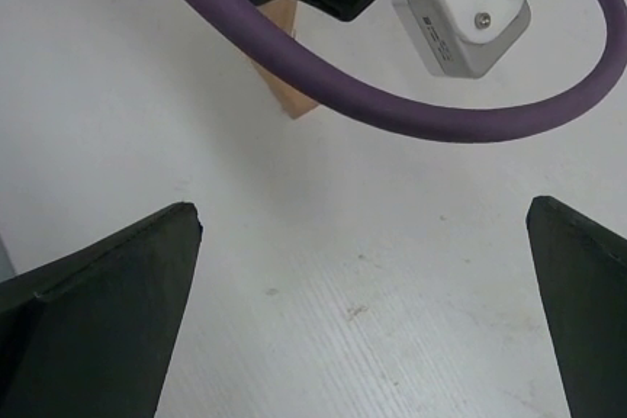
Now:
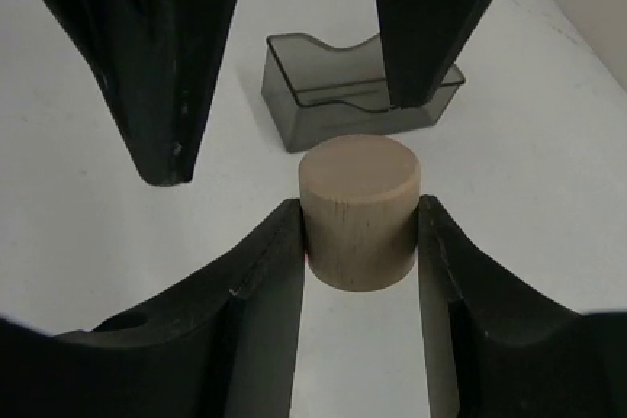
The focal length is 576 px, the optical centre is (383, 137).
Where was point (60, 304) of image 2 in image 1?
[91, 15]
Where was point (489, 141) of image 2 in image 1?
out of view
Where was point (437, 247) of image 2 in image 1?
on the gripper
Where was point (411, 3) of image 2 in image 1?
moved
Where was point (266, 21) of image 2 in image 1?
out of view
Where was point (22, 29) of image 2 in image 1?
out of view
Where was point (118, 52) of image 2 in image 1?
moved
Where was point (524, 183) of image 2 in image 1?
out of view
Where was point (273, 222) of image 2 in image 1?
on the gripper
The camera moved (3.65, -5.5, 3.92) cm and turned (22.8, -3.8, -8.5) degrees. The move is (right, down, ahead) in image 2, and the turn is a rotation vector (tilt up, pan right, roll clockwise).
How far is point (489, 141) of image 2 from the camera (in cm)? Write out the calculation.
In image 1: out of view, so can't triangulate
Depth ~ 55.6 cm
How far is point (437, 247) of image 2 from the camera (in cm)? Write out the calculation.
In image 1: it moves with the camera, so can't triangulate
Depth ~ 10.8 cm
